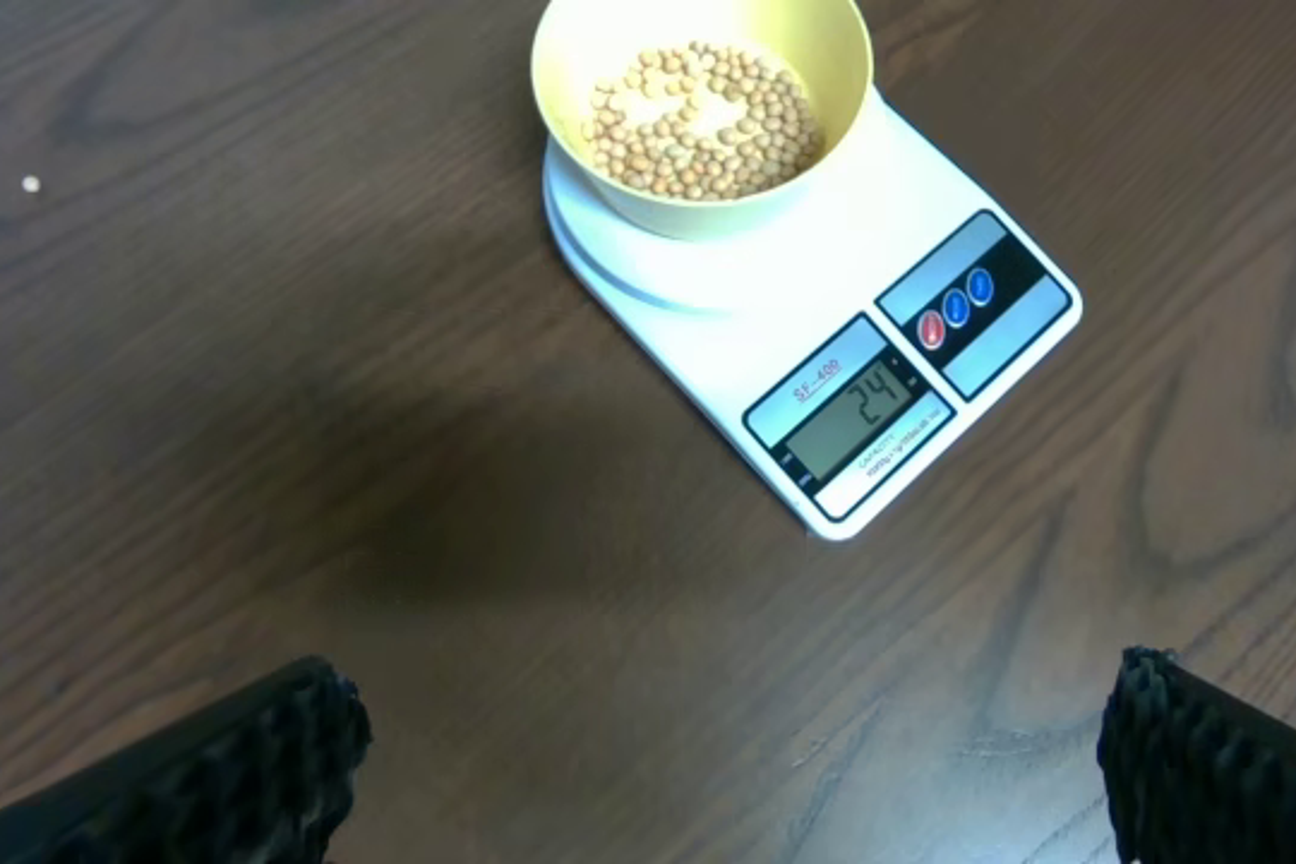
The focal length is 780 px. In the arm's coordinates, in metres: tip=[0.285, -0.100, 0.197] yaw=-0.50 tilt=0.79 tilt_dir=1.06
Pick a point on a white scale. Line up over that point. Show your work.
White scale: pixel (846, 325)
Spot straight below the gripper: (728, 704)
Gap right in the image ≈ 0.044 m
Gap up in the image ≈ 0.143 m
Image right, in the arm's axes = (cos(yaw), sin(yaw)) = (cos(-0.50), sin(-0.50)) = (0.878, -0.479)
Image up, in the arm's axes = (-sin(yaw), cos(yaw)) = (0.479, 0.878)
Move = gap right × image right + gap up × image up = 0.044 × (0.878, -0.479) + 0.143 × (0.479, 0.878) = (0.107, 0.104) m
Goal = tip + move = (0.285, -0.100) + (0.107, 0.104) = (0.392, 0.004) m
Length of the move = √(0.107² + 0.104²) = 0.149 m
Lined up to begin with (within 0.02 m)? 0.149 ≥ 0.02, so no
